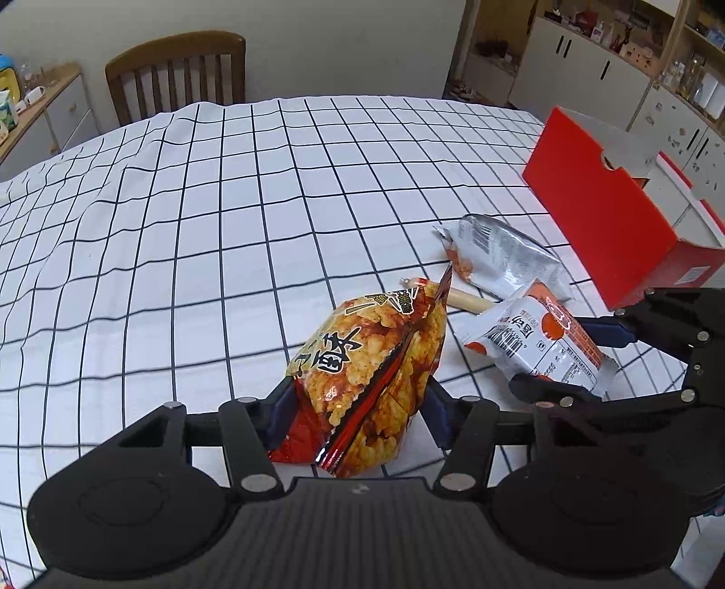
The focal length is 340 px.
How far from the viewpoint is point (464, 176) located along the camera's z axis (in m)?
0.350

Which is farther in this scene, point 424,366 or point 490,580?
point 424,366

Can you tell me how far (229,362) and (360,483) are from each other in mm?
165

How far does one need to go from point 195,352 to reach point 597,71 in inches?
93.65

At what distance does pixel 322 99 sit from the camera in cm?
42.4

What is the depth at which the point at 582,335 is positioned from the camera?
0.177m

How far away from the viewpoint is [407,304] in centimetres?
14.4

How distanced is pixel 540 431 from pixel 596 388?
0.132 meters

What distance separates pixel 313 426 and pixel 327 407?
1.3 cm

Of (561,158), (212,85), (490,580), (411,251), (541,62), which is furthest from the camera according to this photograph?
(541,62)

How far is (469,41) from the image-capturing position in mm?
2176

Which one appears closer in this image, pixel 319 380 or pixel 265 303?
pixel 319 380

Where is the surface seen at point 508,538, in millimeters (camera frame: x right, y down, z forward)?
(25, 39, 42)

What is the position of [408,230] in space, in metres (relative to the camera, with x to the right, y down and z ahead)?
(0.043, -0.062, 0.288)

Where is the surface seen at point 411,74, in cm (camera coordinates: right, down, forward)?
(19.6, -85.3, 105.0)

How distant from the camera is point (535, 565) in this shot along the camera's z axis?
0.035m

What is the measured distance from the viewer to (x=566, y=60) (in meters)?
1.462

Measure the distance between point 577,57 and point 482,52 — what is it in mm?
1041

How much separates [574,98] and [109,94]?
2.419m

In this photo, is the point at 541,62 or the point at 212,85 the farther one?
the point at 541,62

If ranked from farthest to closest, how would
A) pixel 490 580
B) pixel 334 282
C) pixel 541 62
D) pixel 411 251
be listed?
pixel 541 62
pixel 411 251
pixel 334 282
pixel 490 580

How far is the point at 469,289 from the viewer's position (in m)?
0.259

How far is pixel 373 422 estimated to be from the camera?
113 millimetres
